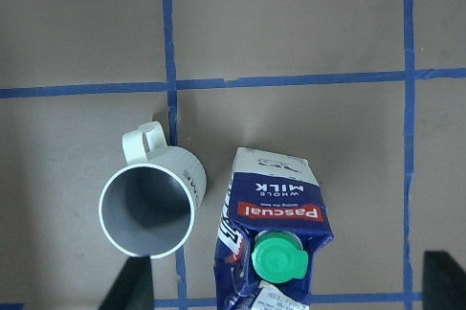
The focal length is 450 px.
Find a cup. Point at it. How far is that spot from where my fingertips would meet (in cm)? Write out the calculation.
Where the fingertips would meet: at (284, 262), depth ~ 16.0 cm
Cup: at (150, 200), depth ~ 47.0 cm
Forward = object depth - fingertip depth = 47.0 - 16.0 = 31.0 cm
Right of the fingertips ~ -11.8 cm
Down from the fingertips ~ 4.6 cm
Total distance = sqrt(forward**2 + right**2 + down**2) = sqrt(31.0**2 + (-11.8)**2 + 4.6**2) = 33.5 cm
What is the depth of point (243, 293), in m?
0.277
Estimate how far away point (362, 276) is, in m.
0.481
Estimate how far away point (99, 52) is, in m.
0.461
